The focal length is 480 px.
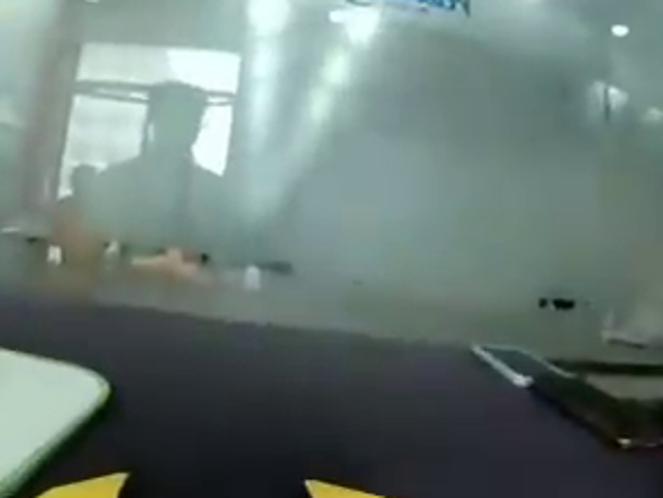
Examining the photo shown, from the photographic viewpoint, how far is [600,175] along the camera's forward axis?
76.2cm

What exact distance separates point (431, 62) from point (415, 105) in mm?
79

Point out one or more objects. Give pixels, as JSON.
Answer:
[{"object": "frosted glass wall", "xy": [379, 130]}]

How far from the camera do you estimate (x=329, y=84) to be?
2.199ft

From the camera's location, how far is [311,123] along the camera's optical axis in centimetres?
66.9

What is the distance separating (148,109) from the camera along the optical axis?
0.63 metres

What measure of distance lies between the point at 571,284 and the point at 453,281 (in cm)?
23.7

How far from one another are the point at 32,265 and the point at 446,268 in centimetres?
62.5

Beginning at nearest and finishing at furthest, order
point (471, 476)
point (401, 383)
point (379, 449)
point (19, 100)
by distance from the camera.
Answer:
point (471, 476) < point (379, 449) < point (401, 383) < point (19, 100)

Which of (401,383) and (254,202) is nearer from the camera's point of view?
(401,383)

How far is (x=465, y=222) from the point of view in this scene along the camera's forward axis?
71.6 cm

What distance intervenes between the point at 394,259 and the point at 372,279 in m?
0.04

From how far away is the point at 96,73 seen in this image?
2.007ft

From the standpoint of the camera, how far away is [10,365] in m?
0.26

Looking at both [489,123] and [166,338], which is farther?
[489,123]

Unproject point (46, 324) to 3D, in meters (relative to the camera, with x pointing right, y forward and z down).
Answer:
(-0.272, 0.399, 0.075)

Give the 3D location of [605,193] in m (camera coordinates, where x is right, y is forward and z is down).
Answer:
(0.505, 0.765, -0.098)

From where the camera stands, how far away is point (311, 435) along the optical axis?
10.83 inches
